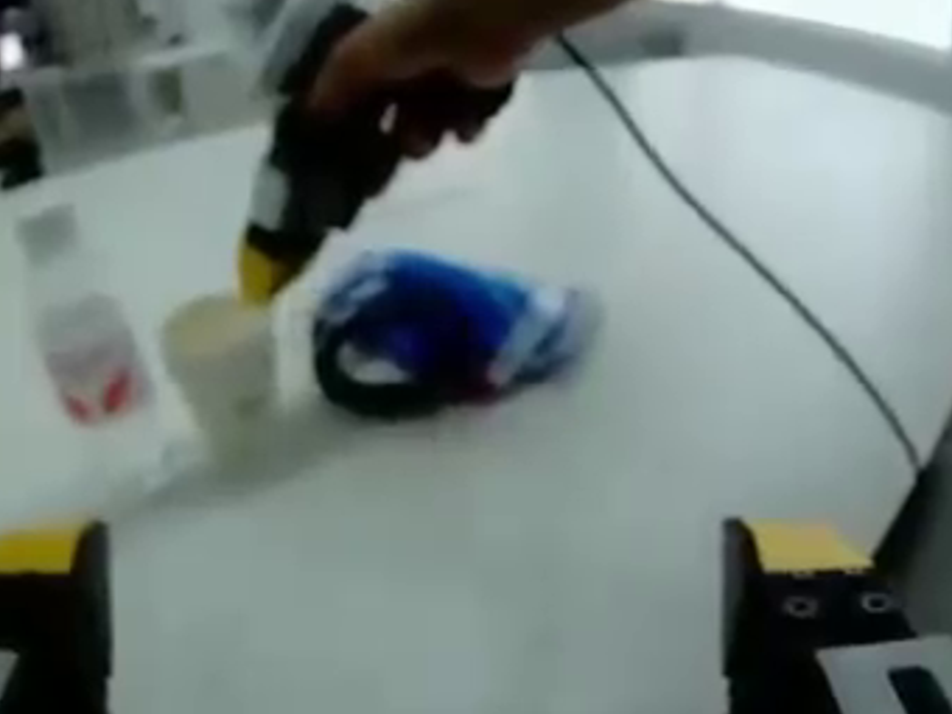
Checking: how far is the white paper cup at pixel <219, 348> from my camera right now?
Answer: The z-distance from the camera to the white paper cup at pixel <219, 348> is 31.1 centimeters.
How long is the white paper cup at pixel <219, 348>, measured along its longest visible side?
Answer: The actual length of the white paper cup at pixel <219, 348> is close to 8.6 centimeters.
